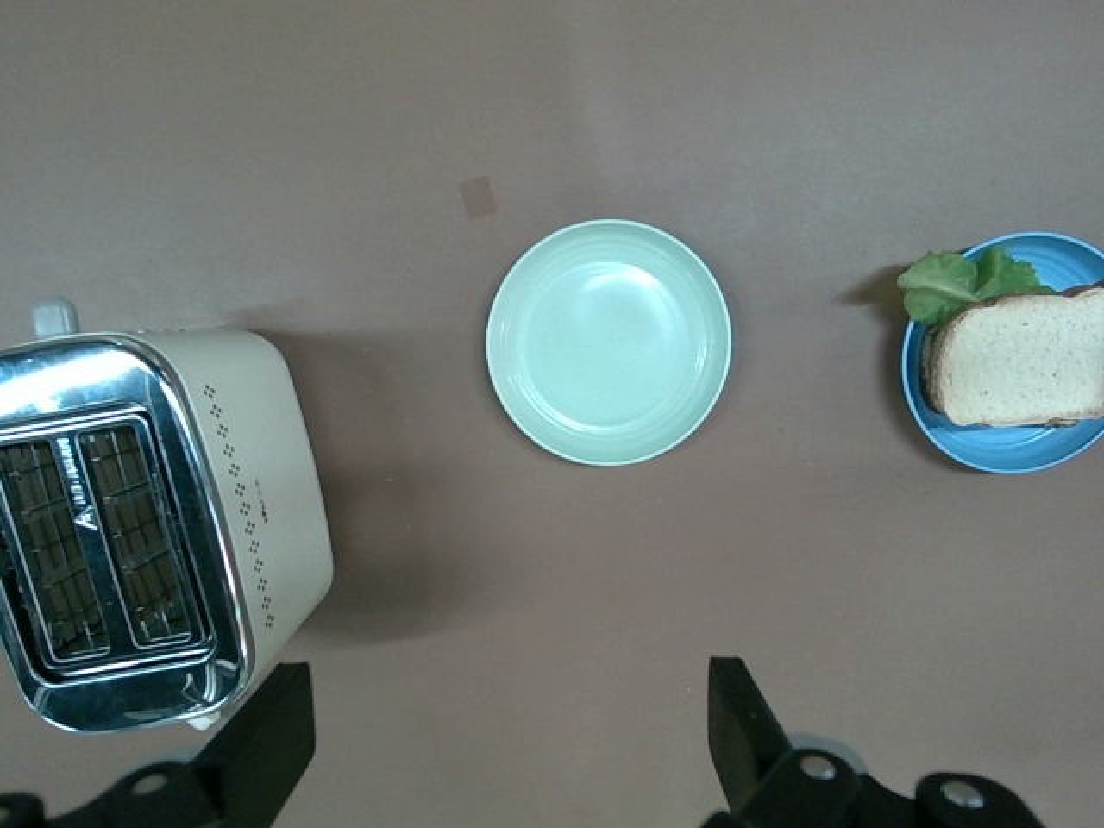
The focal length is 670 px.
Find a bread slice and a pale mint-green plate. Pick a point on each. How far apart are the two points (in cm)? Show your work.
Bread slice: at (1018, 361), depth ≈ 51.7 cm
Pale mint-green plate: at (608, 328), depth ≈ 55.9 cm
Difference in the image plane ≈ 31.9 cm
Depth difference = 55.9 - 51.7 = 4.2 cm
Straight-line distance = √(difference in the image plane² + depth difference²) = √(31.9² + 4.2²) = 32.2 cm
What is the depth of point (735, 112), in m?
0.54
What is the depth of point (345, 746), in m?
0.62
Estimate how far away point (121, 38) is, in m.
0.53
